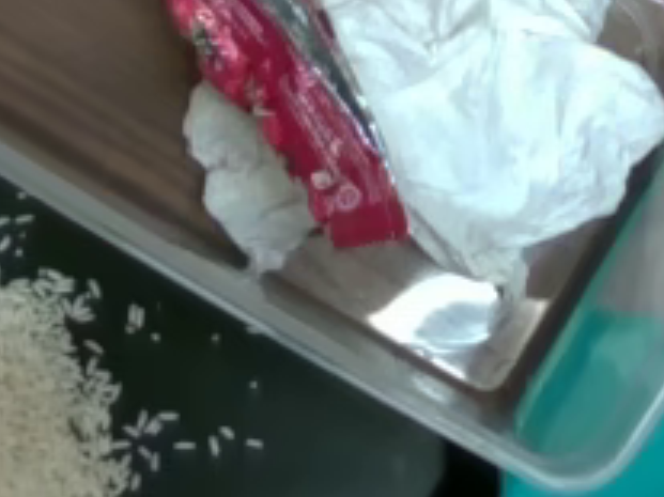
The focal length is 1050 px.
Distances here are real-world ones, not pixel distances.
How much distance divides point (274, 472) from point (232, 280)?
10.9 cm

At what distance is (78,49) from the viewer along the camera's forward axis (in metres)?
0.365

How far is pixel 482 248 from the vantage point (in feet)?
1.152

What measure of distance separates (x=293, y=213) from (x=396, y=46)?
0.208ft

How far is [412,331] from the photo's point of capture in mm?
366

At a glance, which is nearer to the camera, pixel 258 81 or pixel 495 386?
pixel 258 81

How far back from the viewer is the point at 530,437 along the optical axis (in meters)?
0.336

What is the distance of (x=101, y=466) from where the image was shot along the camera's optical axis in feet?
1.177

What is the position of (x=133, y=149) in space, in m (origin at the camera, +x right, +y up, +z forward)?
(-0.070, 0.035, 0.366)

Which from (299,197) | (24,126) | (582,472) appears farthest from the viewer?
(24,126)

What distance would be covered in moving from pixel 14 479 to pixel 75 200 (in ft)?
0.427

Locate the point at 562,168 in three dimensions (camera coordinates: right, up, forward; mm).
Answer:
(76, 27, 346)

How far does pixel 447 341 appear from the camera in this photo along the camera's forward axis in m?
0.366

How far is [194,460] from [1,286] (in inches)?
3.51

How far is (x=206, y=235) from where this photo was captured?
365 mm

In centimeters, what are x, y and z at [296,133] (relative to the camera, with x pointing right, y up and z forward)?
(-1.1, 3.5, 31.8)

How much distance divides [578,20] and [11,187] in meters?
0.202

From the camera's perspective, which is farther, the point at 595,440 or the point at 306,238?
the point at 306,238

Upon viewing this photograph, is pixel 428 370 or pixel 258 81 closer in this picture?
pixel 258 81

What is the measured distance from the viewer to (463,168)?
1.111ft

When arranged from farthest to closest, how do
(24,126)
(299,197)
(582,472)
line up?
(24,126), (299,197), (582,472)

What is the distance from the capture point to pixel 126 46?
1.203ft
